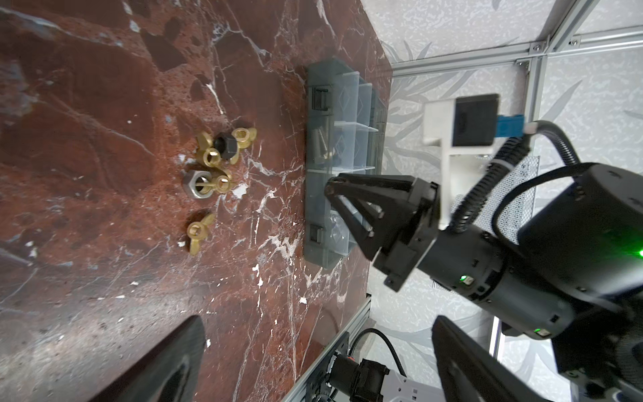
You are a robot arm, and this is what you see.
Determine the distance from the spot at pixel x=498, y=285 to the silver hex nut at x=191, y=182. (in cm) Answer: 25.9 centimetres
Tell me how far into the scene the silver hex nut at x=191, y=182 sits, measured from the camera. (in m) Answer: 0.196 metres
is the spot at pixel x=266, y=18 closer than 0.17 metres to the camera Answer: no
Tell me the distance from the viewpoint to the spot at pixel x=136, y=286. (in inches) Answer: 7.0 inches
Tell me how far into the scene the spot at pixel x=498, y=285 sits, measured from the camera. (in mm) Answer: 170 millimetres
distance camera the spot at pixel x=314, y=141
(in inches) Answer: 13.5 inches
